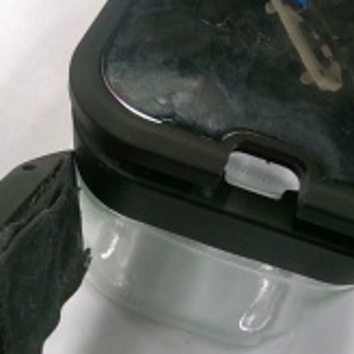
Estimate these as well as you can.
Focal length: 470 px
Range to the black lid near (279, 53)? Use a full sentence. The range from the camera to the black lid near (279, 53) is 8.6 centimeters.
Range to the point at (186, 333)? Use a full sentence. The range from the camera to the point at (186, 333) is 14.7 centimeters.
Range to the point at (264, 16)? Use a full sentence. The range from the camera to the point at (264, 16) is 9.0 centimeters.
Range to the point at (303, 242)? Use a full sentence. The range from the camera to the point at (303, 242) is 7.6 centimeters.
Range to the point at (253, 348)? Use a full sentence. The range from the camera to the point at (253, 348) is 14.8 centimeters.
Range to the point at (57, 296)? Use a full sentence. The range from the camera to the point at (57, 296) is 8.6 centimeters.
